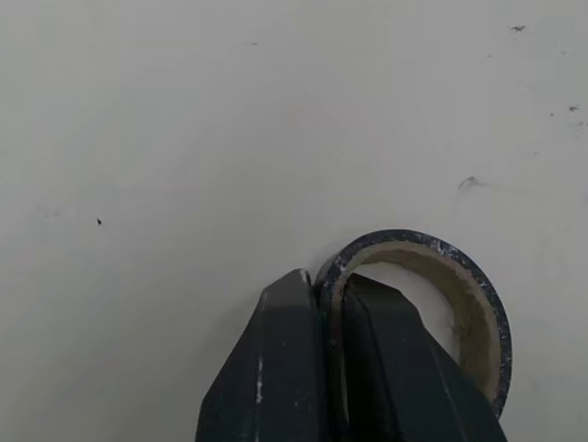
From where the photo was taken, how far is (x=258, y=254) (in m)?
0.103

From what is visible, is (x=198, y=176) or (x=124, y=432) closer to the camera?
(x=124, y=432)

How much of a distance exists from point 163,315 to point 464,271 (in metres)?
0.059

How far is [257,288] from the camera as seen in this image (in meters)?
0.100

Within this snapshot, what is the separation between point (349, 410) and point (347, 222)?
0.042 meters

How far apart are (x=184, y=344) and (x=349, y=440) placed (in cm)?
3.5

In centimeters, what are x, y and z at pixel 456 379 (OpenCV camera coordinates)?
(2.1, 2.1, 6.6)

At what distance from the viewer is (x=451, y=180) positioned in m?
0.117

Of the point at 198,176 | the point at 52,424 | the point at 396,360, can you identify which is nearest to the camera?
the point at 396,360

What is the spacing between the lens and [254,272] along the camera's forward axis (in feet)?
0.333

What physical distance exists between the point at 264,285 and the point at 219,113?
4.1cm

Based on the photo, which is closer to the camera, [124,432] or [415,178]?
[124,432]

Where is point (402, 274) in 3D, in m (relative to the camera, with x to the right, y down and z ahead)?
(0.023, 0.012, 0.108)

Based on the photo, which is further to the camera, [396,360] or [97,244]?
[97,244]

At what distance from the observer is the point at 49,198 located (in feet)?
0.337

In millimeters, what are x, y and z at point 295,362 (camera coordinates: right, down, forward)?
(0, 19, 65)

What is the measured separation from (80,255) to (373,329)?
0.061 m

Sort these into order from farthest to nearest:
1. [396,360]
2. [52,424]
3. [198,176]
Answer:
[198,176]
[52,424]
[396,360]

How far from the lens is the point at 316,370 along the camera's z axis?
6.5 centimetres

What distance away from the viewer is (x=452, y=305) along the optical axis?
107 mm

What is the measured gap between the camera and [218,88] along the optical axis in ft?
0.387

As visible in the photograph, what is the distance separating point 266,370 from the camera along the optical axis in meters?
0.064
